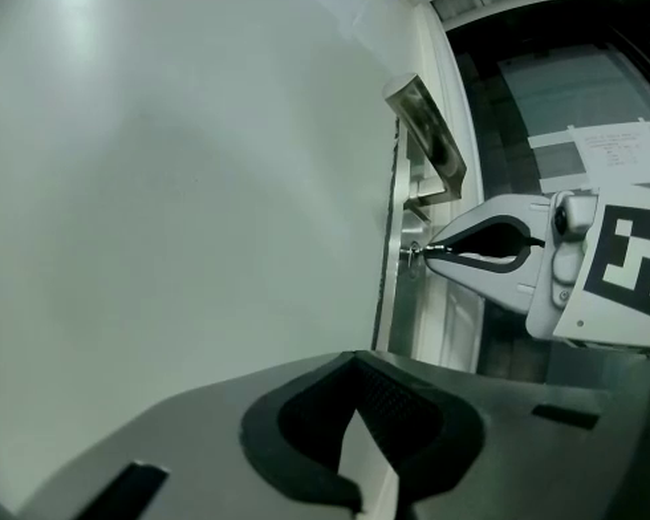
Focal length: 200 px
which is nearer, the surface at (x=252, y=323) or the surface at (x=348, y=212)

the surface at (x=252, y=323)

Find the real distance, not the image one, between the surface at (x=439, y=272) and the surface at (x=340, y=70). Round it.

21 centimeters

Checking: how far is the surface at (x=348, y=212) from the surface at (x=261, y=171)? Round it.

7 centimeters

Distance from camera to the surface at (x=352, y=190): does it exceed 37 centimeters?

no

